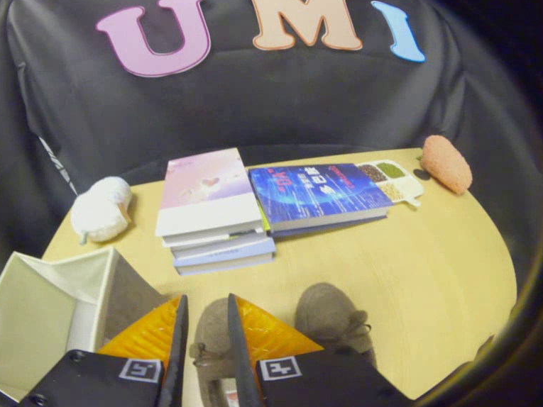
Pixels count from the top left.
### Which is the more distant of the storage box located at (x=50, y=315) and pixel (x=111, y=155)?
pixel (x=111, y=155)

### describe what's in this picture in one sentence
a gripper with orange fingers reaches over a light wooden table holding stacked books, a pair of grey-brown shoes, a pale open bin and a few small items, with a black cloth and colourful letters behind it.

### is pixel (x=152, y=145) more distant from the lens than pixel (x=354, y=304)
yes

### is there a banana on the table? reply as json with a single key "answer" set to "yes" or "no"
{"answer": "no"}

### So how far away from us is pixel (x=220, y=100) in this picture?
61.7 centimetres

